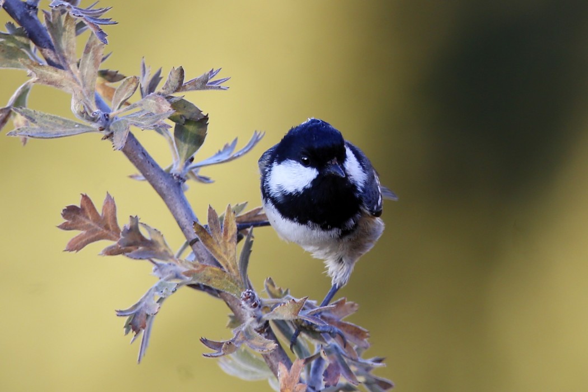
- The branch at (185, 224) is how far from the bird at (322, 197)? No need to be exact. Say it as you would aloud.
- nine centimetres
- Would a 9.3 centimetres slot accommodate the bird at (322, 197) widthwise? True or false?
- true
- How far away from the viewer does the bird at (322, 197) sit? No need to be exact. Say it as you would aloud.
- thirty-one centimetres
